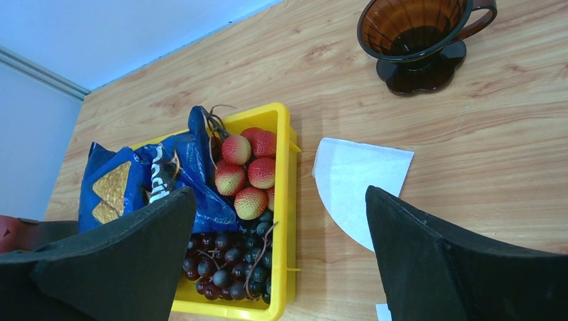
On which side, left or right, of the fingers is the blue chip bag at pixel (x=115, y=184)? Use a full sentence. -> The lateral correction needed for the blue chip bag at pixel (x=115, y=184) is to the left.
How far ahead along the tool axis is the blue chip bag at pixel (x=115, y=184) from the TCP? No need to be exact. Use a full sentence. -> Projected onto the approach axis, the distance from the fingertips to the blue chip bag at pixel (x=115, y=184) comes to 13 cm.
